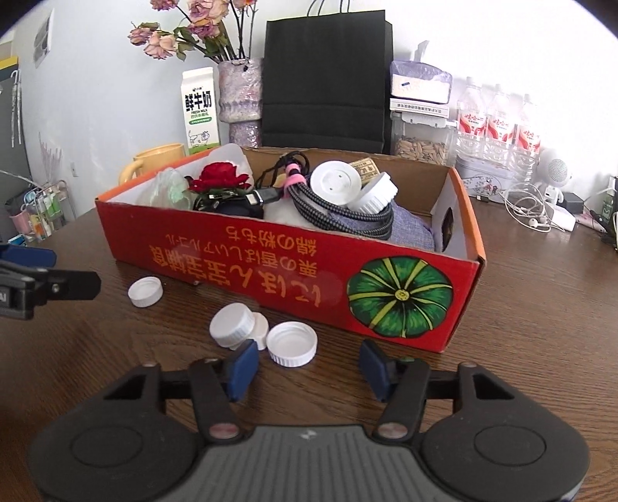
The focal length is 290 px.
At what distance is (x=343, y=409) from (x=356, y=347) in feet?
0.14

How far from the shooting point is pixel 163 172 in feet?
0.83

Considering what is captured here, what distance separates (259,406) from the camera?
5.48 inches

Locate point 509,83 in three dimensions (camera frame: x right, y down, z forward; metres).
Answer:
(0.397, -0.389, 0.364)

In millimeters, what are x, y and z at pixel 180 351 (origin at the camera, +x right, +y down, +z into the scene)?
(-82, 47, 166)

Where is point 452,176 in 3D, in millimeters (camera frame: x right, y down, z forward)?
(151, -109, 264)

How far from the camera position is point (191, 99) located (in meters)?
0.48

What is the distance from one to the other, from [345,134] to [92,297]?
0.48 m

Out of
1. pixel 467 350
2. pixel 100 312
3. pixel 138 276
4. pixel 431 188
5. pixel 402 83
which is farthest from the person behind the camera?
pixel 402 83

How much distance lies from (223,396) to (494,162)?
0.56 m

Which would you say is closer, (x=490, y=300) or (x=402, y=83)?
(x=490, y=300)

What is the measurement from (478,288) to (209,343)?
0.718ft

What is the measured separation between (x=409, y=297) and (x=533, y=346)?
0.12 meters

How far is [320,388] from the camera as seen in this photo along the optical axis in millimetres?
149

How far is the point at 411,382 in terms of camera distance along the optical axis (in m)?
0.08

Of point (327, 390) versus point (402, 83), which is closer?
point (327, 390)

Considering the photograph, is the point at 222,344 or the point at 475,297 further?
the point at 475,297

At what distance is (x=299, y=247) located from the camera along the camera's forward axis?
15.5 cm

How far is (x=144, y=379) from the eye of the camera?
74 mm

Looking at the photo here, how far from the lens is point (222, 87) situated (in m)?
0.50

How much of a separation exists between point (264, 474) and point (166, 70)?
98.7cm

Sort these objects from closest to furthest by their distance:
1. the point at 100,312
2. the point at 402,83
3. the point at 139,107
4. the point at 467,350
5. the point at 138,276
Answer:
the point at 467,350
the point at 100,312
the point at 138,276
the point at 402,83
the point at 139,107

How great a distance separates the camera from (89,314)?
0.19 meters
